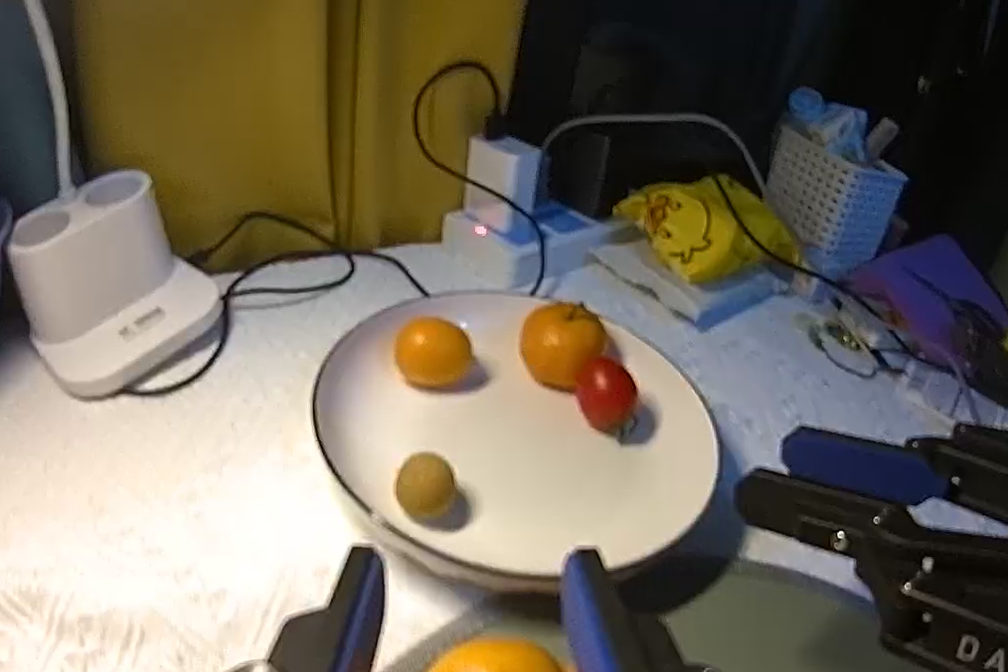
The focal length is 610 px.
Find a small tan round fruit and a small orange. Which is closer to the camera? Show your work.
Small tan round fruit: at (425, 484), depth ≈ 22.5 cm
Small orange: at (431, 350), depth ≈ 27.7 cm
Depths: 22.5 < 27.7
Answer: small tan round fruit
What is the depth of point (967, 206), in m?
0.70
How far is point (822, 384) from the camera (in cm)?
35.1
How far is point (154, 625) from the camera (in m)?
0.18
